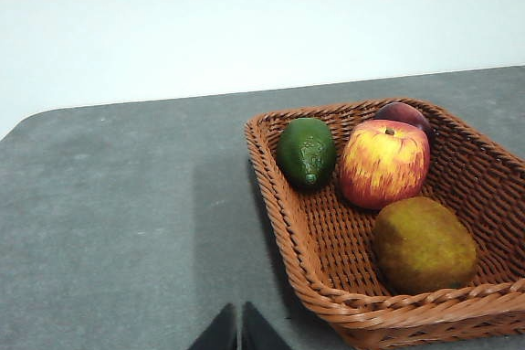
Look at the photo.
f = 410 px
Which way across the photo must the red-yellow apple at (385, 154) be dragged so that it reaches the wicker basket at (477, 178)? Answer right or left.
right
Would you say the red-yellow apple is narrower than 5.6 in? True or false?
true
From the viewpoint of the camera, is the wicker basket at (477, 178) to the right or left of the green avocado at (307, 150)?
right
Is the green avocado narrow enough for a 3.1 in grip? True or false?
true
